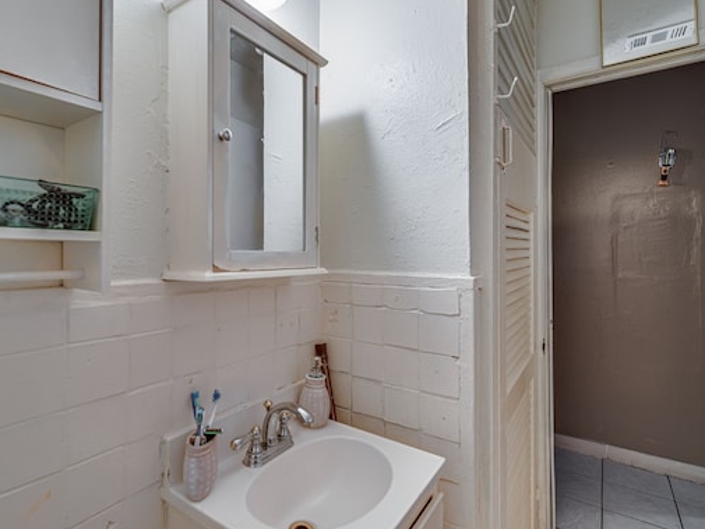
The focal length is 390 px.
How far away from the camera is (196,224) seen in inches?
30.8

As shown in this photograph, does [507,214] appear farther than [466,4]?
Yes

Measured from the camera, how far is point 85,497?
2.26 feet

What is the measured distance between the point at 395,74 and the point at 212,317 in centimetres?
86

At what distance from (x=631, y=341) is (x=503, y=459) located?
171cm

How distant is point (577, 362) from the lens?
2.58 m

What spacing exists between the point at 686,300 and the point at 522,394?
142cm

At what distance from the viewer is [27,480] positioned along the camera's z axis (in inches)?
24.0

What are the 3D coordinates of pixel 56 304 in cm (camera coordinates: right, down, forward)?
(-52, 7, 64)

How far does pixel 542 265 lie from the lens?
5.85 feet

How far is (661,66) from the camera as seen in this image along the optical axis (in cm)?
158

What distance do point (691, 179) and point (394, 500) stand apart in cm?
244

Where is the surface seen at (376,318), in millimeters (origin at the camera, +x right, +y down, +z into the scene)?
(66, 165, 1193)

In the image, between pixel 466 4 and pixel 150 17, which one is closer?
pixel 150 17

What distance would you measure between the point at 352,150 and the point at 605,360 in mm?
2197

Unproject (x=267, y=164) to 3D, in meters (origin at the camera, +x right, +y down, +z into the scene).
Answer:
(-0.22, -0.25, 0.95)

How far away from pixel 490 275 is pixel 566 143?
191 centimetres

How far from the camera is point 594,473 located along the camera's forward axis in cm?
238

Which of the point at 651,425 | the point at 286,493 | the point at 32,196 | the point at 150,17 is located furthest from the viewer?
the point at 651,425

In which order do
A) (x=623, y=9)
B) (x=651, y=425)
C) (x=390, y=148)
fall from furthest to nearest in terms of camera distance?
(x=651, y=425) > (x=623, y=9) > (x=390, y=148)

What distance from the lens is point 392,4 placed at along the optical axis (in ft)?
3.79

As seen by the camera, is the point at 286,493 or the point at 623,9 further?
the point at 623,9

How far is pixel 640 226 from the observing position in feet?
7.87
